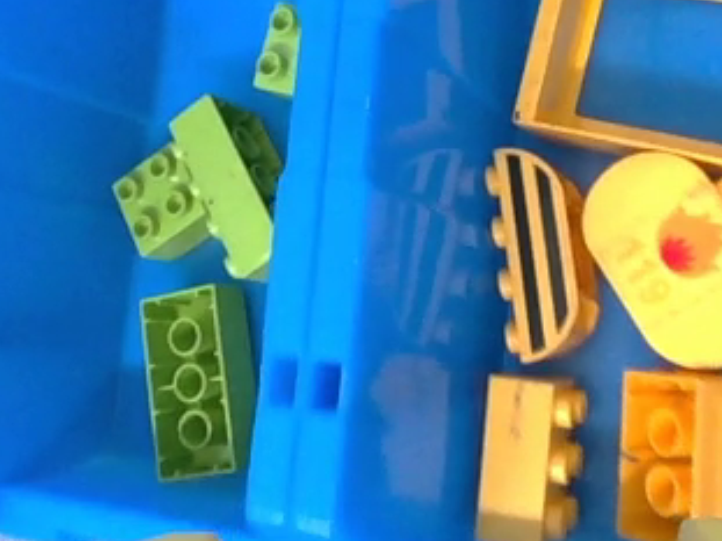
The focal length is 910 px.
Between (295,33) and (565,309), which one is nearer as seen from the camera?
(565,309)

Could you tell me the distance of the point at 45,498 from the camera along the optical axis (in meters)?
0.302

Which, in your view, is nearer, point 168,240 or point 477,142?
point 477,142

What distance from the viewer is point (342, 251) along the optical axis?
0.200 m

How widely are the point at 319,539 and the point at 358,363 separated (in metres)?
0.038

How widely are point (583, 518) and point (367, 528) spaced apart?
90mm

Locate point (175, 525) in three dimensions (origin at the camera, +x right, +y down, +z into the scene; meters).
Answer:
(-0.055, 0.077, 0.282)

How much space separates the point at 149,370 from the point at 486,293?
12.5 cm

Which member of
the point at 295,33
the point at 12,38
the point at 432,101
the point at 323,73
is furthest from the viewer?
the point at 295,33

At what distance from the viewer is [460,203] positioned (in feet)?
0.821

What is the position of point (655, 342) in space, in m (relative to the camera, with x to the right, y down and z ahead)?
(0.080, 0.020, 0.242)

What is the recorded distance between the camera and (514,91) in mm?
284

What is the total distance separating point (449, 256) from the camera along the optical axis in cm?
24.5

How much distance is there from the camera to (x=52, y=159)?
0.307 m

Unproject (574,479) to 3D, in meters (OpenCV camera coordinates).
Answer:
(0.065, 0.063, 0.274)

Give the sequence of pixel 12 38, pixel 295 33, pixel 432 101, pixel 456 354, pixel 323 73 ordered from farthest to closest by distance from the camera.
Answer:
pixel 295 33 > pixel 12 38 > pixel 456 354 > pixel 432 101 > pixel 323 73

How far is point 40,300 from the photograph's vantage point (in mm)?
305

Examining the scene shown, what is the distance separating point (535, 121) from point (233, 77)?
13.4 cm

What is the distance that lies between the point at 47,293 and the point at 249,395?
75mm

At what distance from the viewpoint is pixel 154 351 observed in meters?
0.324

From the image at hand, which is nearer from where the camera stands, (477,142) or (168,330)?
(477,142)

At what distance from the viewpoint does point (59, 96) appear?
0.308 m

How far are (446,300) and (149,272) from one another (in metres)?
0.144
